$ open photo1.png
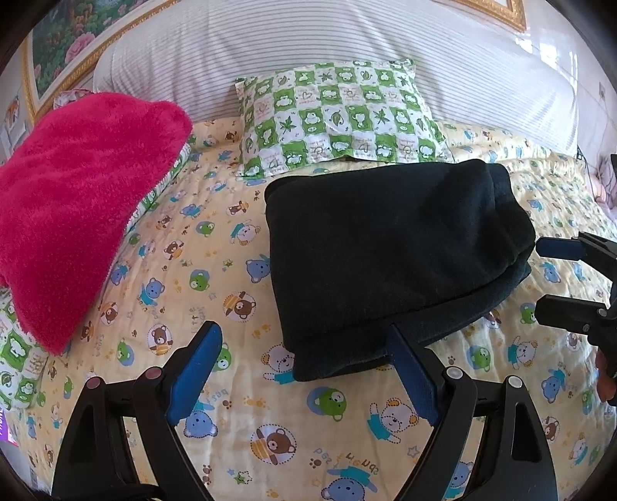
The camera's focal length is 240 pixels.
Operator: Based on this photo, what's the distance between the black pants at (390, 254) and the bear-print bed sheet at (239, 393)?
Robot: Approximately 14.3 centimetres.
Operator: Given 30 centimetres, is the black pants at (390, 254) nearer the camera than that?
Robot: Yes.
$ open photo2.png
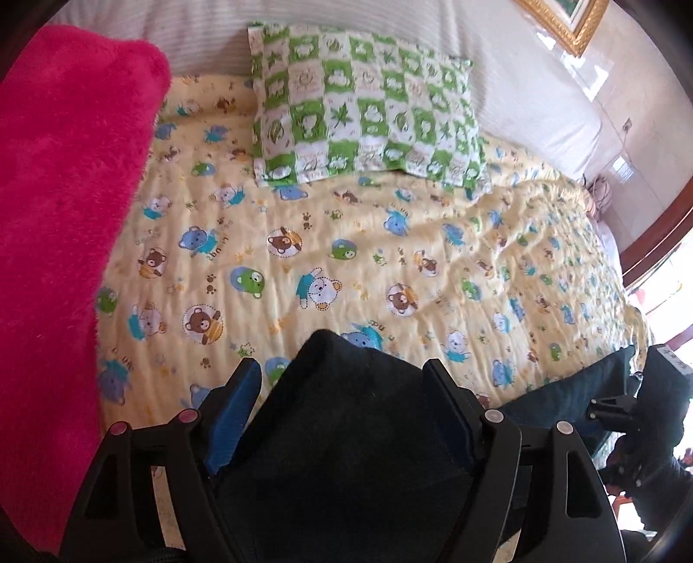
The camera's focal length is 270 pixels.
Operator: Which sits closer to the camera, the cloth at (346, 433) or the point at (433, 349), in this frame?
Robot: The cloth at (346, 433).
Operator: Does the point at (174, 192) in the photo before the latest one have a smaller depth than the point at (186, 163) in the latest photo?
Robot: No.
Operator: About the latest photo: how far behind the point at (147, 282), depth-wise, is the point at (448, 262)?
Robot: Approximately 9.5 centimetres.
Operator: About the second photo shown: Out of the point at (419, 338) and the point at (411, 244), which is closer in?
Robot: The point at (419, 338).
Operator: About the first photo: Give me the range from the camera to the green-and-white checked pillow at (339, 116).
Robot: Approximately 30.7 centimetres.
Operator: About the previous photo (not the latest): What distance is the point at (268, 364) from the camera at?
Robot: Approximately 16.6 centimetres.
